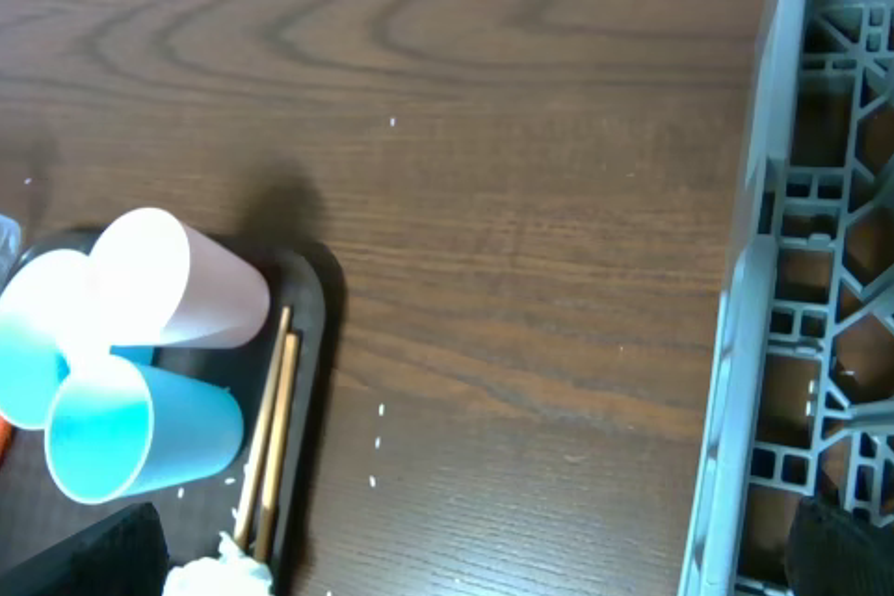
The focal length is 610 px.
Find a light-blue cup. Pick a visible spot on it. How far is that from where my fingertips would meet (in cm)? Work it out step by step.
Where the fingertips would meet: at (479, 552), depth ≈ 9.5 cm
Light-blue cup: at (112, 439), depth ≈ 35.0 cm
Ahead = object depth - fingertip depth = 35.0 - 9.5 = 25.5 cm
Right of the fingertips ≈ -21.5 cm
Down from the fingertips ≈ 2.8 cm
Total distance = √(ahead² + right² + down²) = √(25.5² + (-21.5)² + 2.8²) = 33.5 cm
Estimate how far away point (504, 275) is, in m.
0.349
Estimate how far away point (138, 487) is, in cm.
31.0
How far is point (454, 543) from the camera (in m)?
0.331
